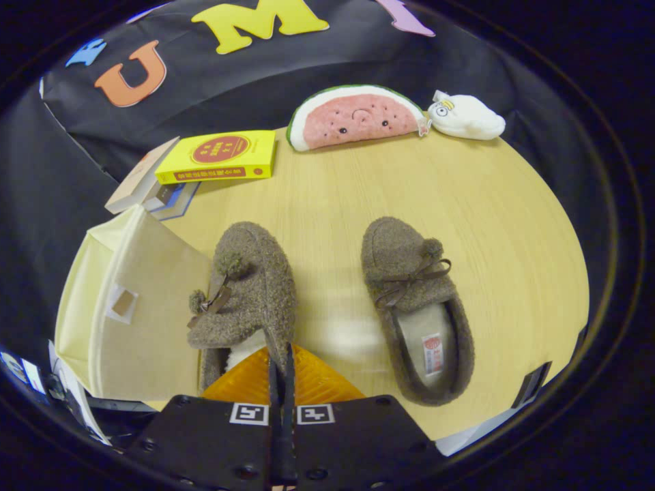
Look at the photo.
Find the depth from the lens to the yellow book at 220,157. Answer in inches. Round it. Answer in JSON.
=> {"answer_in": 15}
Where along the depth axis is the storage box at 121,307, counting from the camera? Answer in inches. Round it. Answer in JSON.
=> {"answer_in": 5}
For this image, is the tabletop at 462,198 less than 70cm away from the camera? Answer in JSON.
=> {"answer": true}
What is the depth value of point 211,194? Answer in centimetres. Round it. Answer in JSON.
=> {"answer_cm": 42}
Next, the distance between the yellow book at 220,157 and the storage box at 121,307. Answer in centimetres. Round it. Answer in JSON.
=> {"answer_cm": 38}
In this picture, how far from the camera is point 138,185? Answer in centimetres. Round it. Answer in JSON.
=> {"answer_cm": 34}
